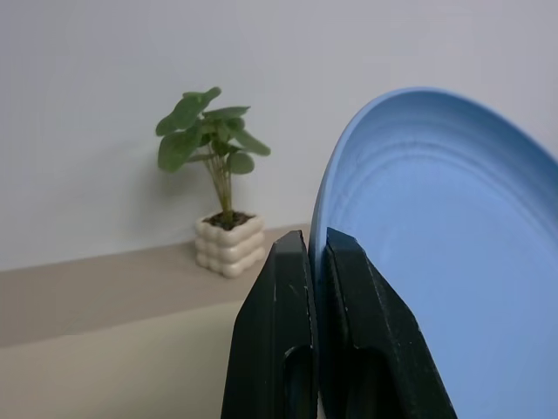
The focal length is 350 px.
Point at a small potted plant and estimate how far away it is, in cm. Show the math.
Position in the image: (212, 139)
Opposite edges: (188, 93), (255, 261)
Span in pixels = sqrt((255 - 188)^2 + (261 - 93)^2) = 181 px
True span: about 27.4 cm
Distance from the camera = focal length * true span / span in pixels = 350 * 27.4 / 181 = 53.0 cm
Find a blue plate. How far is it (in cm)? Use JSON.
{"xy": [440, 188], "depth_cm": 16.3}
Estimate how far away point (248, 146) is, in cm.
49.3
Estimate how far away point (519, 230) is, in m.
0.179
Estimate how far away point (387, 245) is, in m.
0.132
